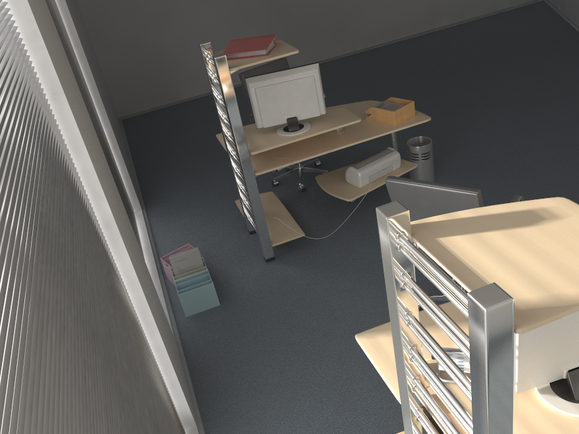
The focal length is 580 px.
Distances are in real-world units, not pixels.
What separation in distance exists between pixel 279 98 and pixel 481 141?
7.65 feet

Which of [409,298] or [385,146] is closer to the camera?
[409,298]

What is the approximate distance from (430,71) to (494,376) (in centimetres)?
663

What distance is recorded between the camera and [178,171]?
618 centimetres

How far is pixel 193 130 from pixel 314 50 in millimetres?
2504

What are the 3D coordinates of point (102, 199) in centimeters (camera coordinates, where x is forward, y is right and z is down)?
(240, -76, -7)

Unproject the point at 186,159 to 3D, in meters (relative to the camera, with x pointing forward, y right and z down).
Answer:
(6.44, -1.13, -0.63)

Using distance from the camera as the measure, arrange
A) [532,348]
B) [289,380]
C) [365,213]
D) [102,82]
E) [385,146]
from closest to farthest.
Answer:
[532,348]
[289,380]
[365,213]
[385,146]
[102,82]

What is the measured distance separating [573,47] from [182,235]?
5487mm

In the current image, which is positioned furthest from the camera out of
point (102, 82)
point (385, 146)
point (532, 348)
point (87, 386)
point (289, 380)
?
point (102, 82)

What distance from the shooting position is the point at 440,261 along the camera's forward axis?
1579mm

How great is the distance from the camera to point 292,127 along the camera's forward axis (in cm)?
414

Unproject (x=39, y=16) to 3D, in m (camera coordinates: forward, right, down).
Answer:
(2.23, -0.95, -0.76)

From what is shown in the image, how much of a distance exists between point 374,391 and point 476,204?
116 centimetres

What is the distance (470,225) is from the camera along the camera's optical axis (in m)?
1.70

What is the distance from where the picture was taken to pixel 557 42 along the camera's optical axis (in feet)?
24.7

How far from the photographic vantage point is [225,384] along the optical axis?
11.1ft

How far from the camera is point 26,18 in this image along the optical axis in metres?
2.04

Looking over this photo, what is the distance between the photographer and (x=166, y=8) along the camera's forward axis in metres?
7.71

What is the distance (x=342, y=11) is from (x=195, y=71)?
7.55ft

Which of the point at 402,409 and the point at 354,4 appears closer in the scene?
the point at 402,409

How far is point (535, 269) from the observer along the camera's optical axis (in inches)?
58.0

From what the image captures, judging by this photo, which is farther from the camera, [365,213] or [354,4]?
[354,4]
